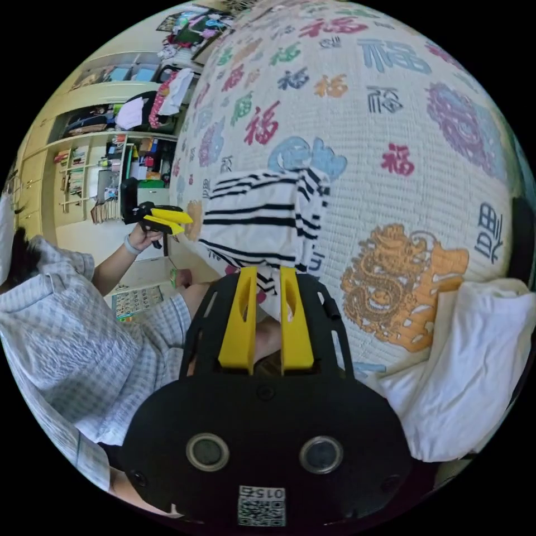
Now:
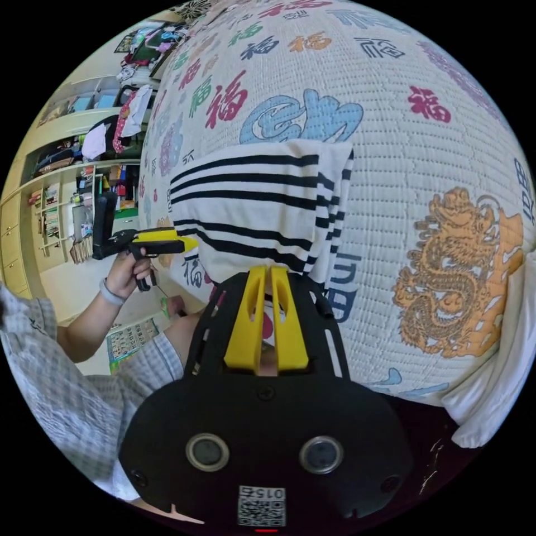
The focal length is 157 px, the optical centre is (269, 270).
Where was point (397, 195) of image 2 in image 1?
[351, 223]
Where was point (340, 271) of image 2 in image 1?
[313, 262]
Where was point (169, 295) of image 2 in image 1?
[178, 267]
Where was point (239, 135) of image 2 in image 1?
[268, 160]
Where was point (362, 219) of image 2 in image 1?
[328, 233]
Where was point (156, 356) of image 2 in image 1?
[172, 312]
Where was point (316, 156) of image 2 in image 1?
[309, 191]
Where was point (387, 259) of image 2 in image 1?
[339, 260]
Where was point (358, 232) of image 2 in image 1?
[325, 241]
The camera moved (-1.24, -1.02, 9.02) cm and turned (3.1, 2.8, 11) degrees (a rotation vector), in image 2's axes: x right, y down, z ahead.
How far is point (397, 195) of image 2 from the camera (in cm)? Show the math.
In image 1: (351, 223)
Lens distortion: too large to triangulate
Estimated depth ≈ 7.9 cm
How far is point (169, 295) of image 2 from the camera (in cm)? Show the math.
In image 1: (178, 267)
Lens distortion: too large to triangulate
Estimated depth ≈ 169.0 cm
